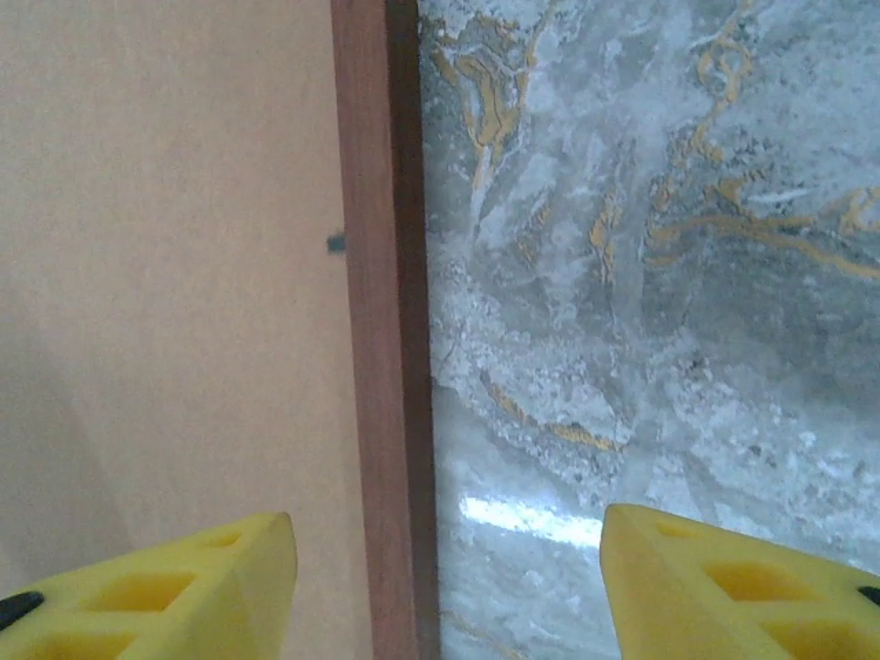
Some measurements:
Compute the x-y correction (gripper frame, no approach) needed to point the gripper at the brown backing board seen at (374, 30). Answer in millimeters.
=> Move 16 millimeters left and 82 millimeters up.
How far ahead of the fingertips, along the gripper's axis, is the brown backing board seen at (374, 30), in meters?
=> About 0.069 meters, forward only.
